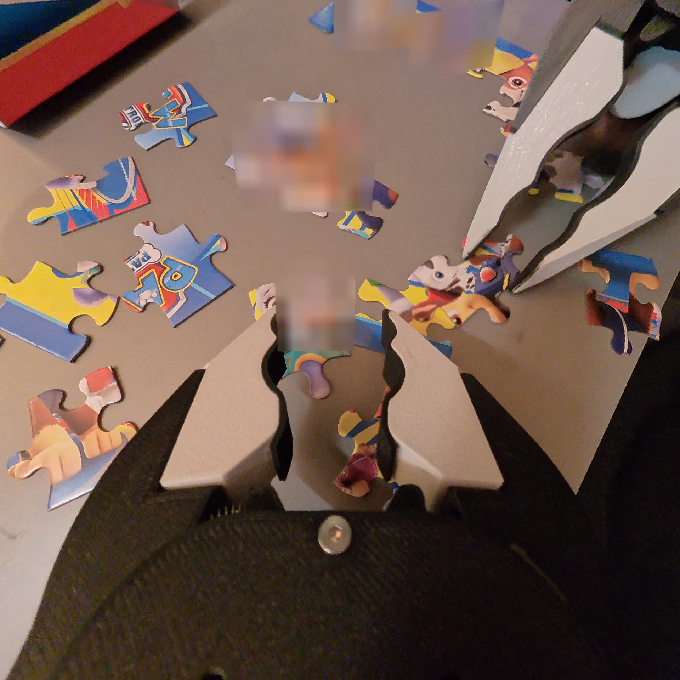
At what distance from the camera does the red box at column 73, row 47 appear (cm)? Write numbers in words. Twenty centimetres.
At what distance from the camera does the surface at column 650, row 345 appear (cm)? Write numbers in words. Twenty-two centimetres.
At what distance from the camera does the surface at column 422, row 90 appear (cm)? Write numbers in words. Twenty-three centimetres.
At what distance from the camera does the surface at column 544, row 250 appear (cm)? Write numbers in words. Sixteen centimetres.
At what distance from the camera does the surface at column 11, row 504 appear (cm)? Write numbers in words. Fourteen centimetres.
At what distance from the camera does the surface at column 542, row 147 appear (cm)? Write numbers in words. Fourteen centimetres.
